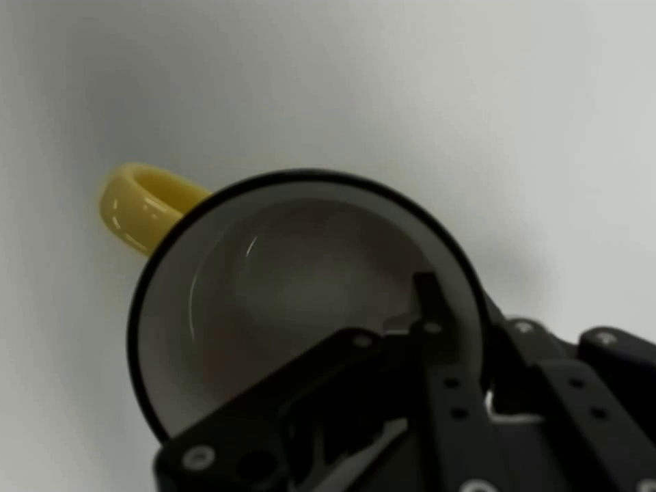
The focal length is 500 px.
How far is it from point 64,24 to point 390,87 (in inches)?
5.58

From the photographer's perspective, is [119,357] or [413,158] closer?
[413,158]

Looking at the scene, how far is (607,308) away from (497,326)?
0.098m

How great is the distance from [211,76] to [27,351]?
5.96 inches

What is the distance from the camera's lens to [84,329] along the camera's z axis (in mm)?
234

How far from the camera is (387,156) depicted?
20.6 centimetres

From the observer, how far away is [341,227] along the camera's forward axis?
0.640ft

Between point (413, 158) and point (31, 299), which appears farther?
point (31, 299)

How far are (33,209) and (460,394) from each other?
0.701 feet

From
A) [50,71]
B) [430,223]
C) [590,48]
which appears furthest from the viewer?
[50,71]

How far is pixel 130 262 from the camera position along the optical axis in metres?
0.229

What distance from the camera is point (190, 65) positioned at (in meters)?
0.215

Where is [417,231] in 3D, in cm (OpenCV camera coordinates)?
(2.8, -0.4, 15.2)

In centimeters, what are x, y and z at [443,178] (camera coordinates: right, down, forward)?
(4.8, -2.8, 20.3)

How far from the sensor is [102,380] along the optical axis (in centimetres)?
23.6

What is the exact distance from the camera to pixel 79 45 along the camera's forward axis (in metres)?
0.221

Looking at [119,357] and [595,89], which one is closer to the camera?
[595,89]

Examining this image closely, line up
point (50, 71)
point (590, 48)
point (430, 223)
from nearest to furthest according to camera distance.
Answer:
point (430, 223) < point (590, 48) < point (50, 71)

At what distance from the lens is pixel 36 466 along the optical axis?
245 mm

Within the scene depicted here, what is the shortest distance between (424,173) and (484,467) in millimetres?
147

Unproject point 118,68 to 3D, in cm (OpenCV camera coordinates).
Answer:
(-8.9, -7.6, 22.0)

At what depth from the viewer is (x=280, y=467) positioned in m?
0.086

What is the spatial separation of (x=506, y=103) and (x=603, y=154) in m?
0.043
